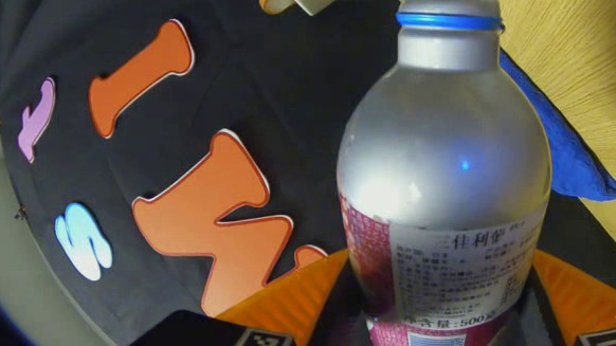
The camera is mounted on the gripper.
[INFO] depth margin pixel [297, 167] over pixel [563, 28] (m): 0.38
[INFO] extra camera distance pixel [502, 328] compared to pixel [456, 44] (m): 0.03
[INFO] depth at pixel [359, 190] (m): 0.08
